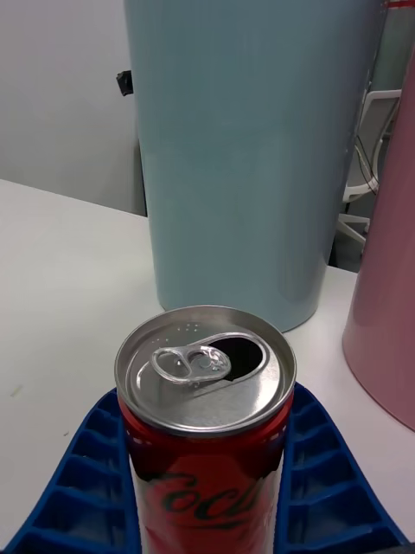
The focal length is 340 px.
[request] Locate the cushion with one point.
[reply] Can't see any cushion
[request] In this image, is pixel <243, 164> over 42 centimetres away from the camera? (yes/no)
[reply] No
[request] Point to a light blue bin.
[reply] <251, 147>
